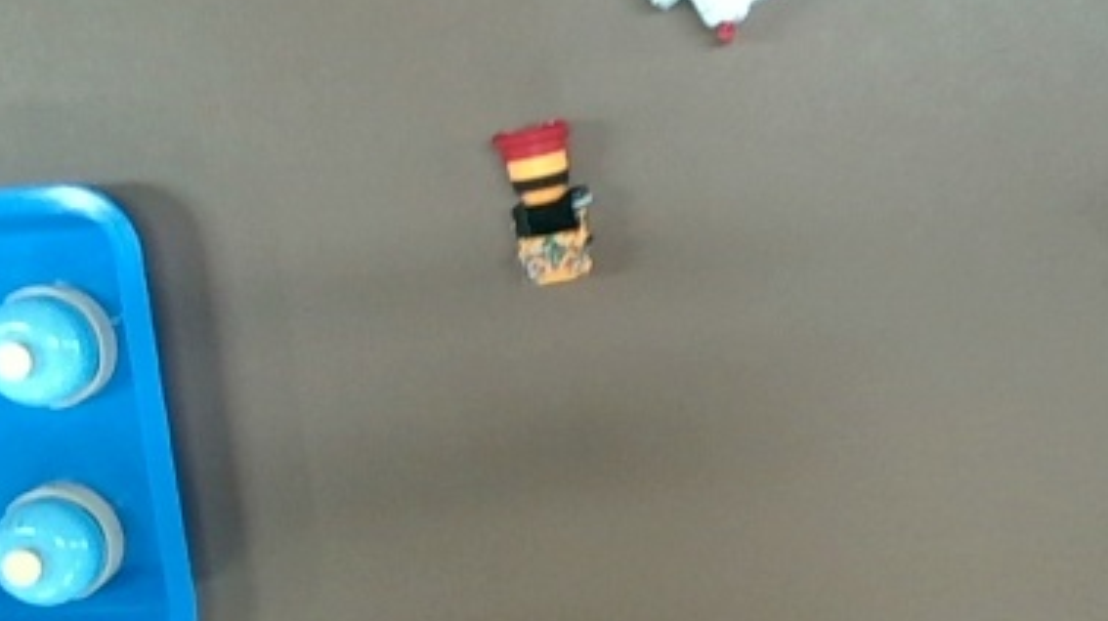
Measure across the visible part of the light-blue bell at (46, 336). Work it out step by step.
True size ≈ 6.0 cm
Edges: (46, 288), (46, 405)
Size in the image = 405 − 288 = 117 px
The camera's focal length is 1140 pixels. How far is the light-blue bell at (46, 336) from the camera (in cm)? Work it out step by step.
Distance from the camera = focal length × true size ÷ size in the image = 1140 × 6.0 ÷ 117 = 58.5 cm
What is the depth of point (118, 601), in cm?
62.8
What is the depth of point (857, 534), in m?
0.600
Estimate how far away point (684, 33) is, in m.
0.559
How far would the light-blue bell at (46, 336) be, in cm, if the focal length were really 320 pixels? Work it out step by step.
Distance from the camera = focal length × true size ÷ size in the image = 320 × 6.0 ÷ 117 = 16.4 cm
